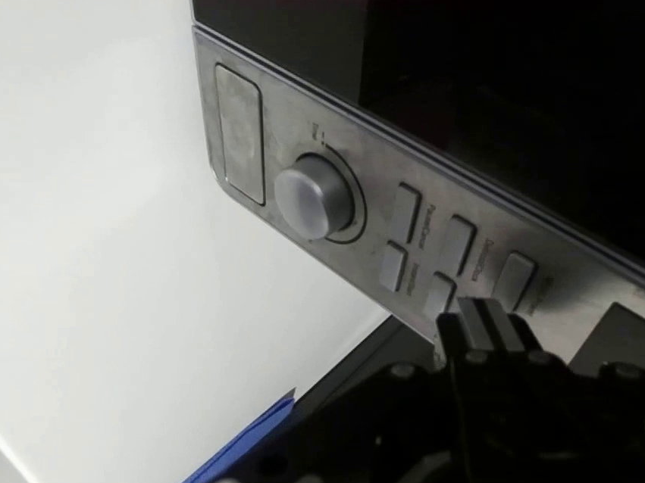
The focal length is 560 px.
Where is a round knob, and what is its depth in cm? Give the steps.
Position in the image: (312, 193)
Opposite edges: (291, 167), (337, 230)
Apparent size = √((337 - 291)² + (230 - 167)²) = 78 px
Real size ≈ 2.7 cm
Distance from the camera = focal length × real size / apparent size = 560 × 2.7 / 78 = 19.4 cm
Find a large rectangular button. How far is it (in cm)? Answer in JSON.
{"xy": [238, 93], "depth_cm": 20.6}
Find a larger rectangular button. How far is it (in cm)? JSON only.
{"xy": [461, 231], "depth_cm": 16.7}
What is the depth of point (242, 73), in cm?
19.9
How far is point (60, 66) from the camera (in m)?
0.183
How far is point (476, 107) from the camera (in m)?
0.142
